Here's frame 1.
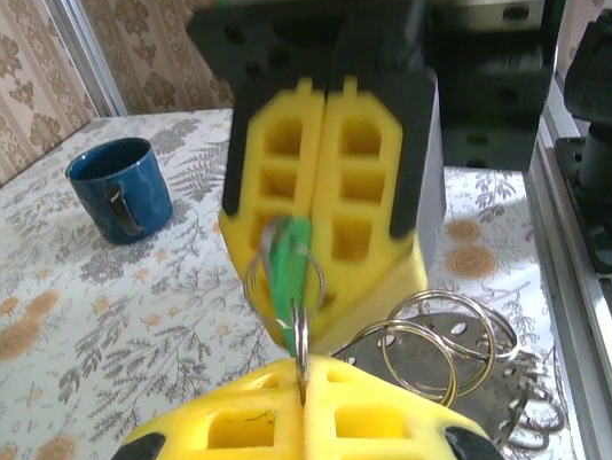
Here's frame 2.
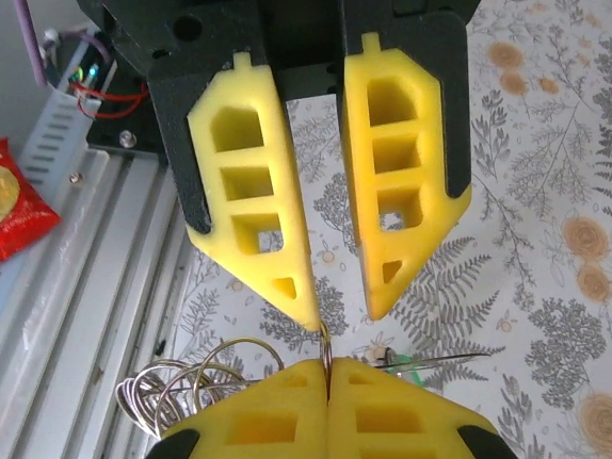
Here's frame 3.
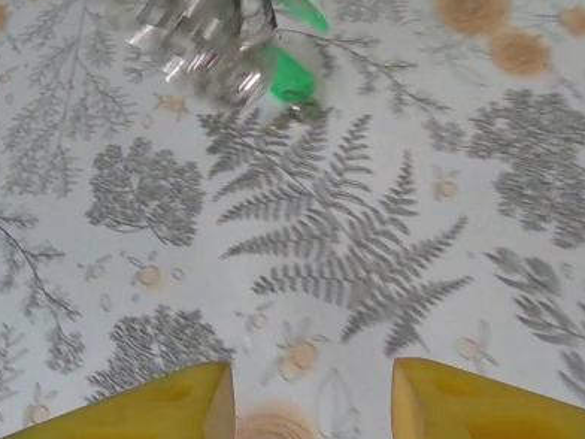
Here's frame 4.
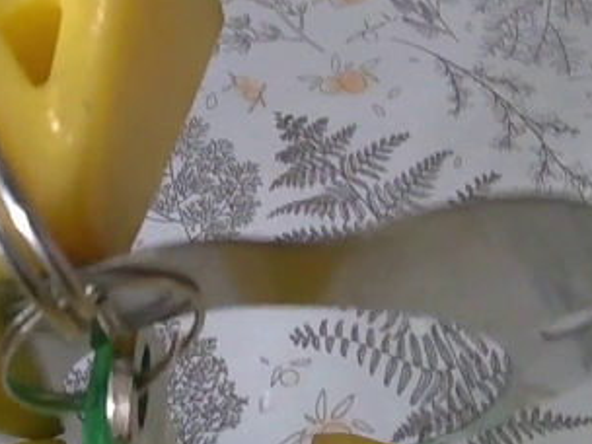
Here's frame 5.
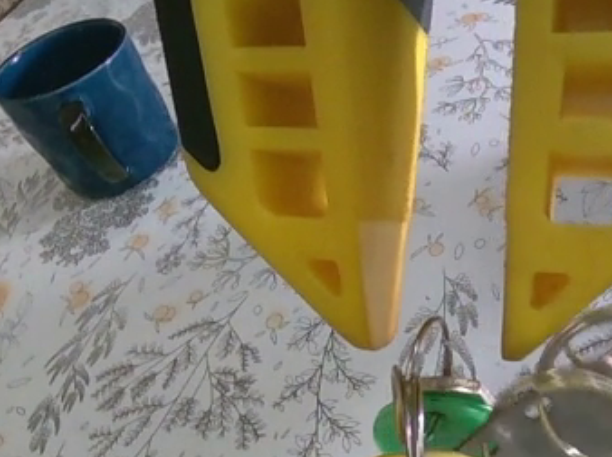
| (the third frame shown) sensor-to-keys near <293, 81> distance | 304 mm. |
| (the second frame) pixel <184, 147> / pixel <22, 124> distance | 346 mm. |
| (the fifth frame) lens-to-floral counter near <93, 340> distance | 396 mm. |
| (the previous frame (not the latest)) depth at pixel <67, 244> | 55 mm. |
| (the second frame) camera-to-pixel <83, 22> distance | 413 mm. |
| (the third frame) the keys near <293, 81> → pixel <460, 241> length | 120 mm. |
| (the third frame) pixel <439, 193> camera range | 270 mm. |
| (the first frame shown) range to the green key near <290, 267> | 102 mm. |
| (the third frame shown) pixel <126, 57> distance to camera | 335 mm. |
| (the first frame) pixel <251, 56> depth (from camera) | 129 mm. |
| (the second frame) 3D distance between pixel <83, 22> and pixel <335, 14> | 415 mm. |
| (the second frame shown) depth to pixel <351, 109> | 90 mm. |
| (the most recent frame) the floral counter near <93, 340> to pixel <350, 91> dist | 333 mm. |
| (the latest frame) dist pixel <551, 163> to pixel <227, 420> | 268 mm. |
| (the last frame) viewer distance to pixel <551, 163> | 87 mm. |
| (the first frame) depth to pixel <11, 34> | 672 mm. |
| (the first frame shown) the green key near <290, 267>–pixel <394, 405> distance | 40 mm. |
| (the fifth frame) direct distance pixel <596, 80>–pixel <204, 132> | 54 mm. |
